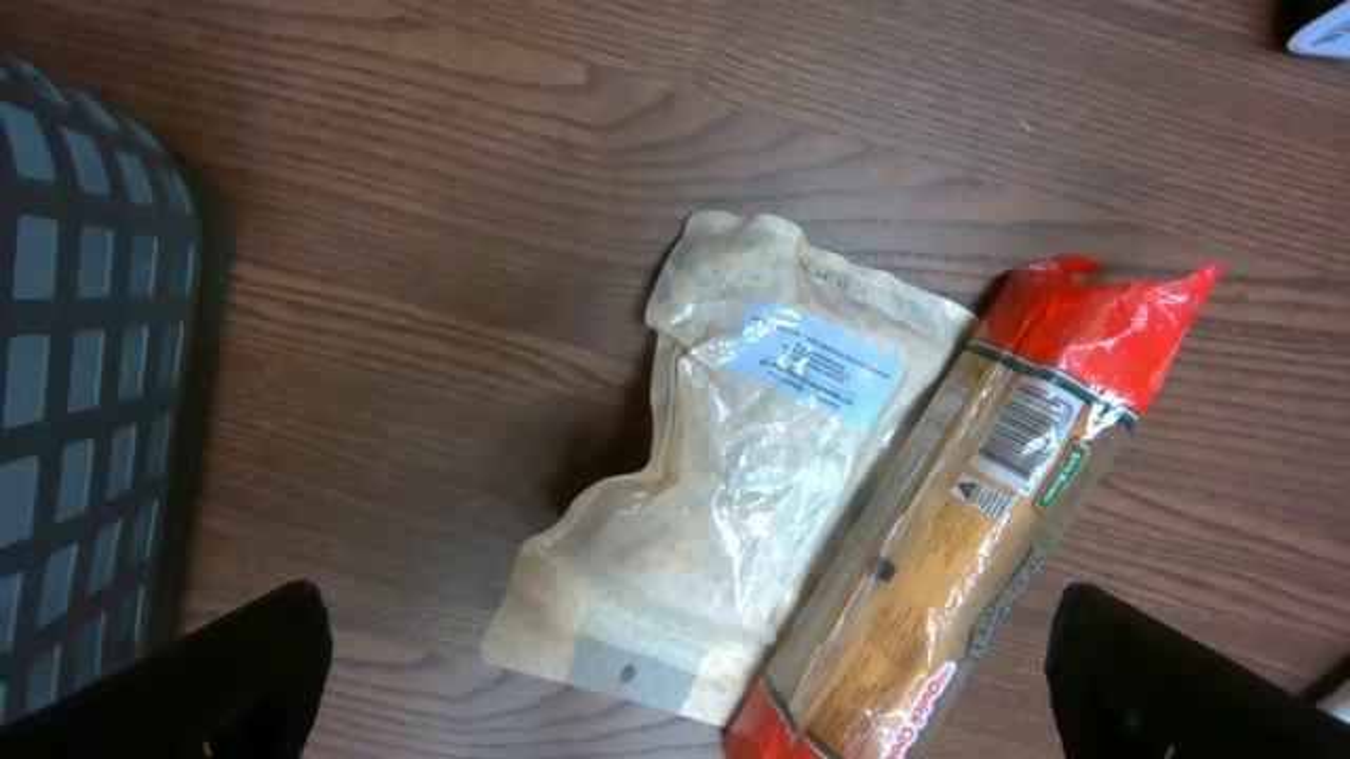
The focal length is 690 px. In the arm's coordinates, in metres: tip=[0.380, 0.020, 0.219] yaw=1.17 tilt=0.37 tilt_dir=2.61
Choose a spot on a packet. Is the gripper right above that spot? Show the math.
Packet: at (808, 346)
Where the gripper would land: (653, 417)
Error right in the image ≈ 0.065 m
Error up in the image ≈ 0.032 m
Image right, in the arm's axes = (cos(yaw), sin(yaw)) = (cos(1.17), sin(1.17)) = (0.390, 0.921)
Image up, in the arm's axes = (-sin(yaw), cos(yaw)) = (-0.921, 0.390)
Move = error right × image right + error up × image up = 0.065 × (0.390, 0.921) + 0.032 × (-0.921, 0.390) = (-0.004, 0.072) m
Target = tip + move = (0.380, 0.020) + (-0.004, 0.072) = (0.376, 0.092) m
Length of the move = √((-0.004)² + 0.072²) = 0.072 m
Lined up (within 0.02 m)? 0.072 ≥ 0.02, so no
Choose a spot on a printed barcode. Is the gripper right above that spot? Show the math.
Printed barcode: at (1019, 450)
Where the gripper would land: (653, 417)
Error right in the image ≈ 0.146 m
Error up in the image ≈ -0.008 m
Image right, in the arm's axes = (cos(yaw), sin(yaw)) = (cos(1.17), sin(1.17)) = (0.390, 0.921)
Image up, in the arm's axes = (-sin(yaw), cos(yaw)) = (-0.921, 0.390)
Move = error right × image right + error up × image up = 0.146 × (0.390, 0.921) + (-0.008) × (-0.921, 0.390) = (0.064, 0.131) m
Target = tip + move = (0.380, 0.020) + (0.064, 0.131) = (0.444, 0.151) m
Length of the move = √(0.064² + 0.131²) = 0.146 m
Lined up (within 0.02 m)? 0.146 ≥ 0.02, so no
